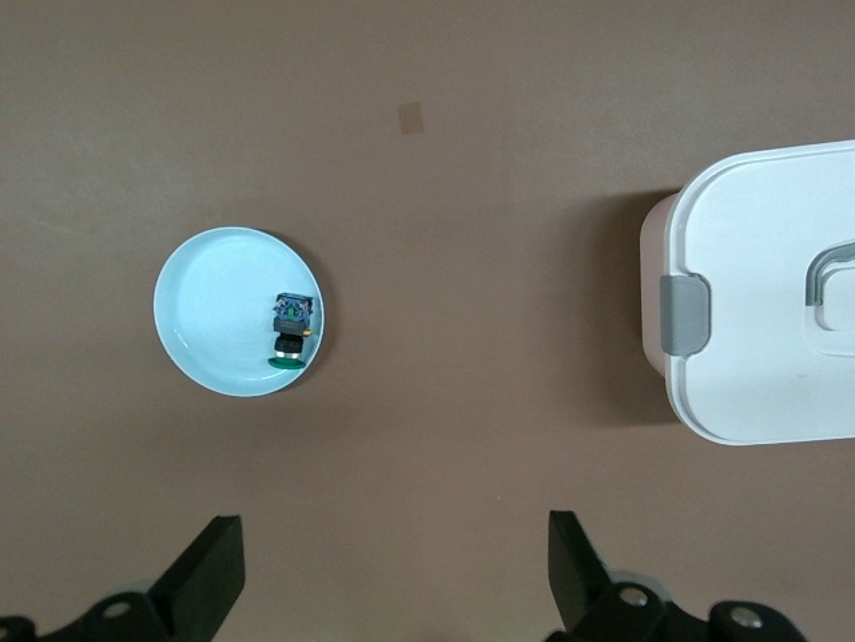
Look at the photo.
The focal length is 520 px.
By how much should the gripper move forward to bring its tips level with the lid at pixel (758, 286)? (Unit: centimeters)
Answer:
24.5 cm
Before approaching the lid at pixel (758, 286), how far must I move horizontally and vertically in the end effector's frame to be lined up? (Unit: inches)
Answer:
right: 10.4 in and up: 2.8 in
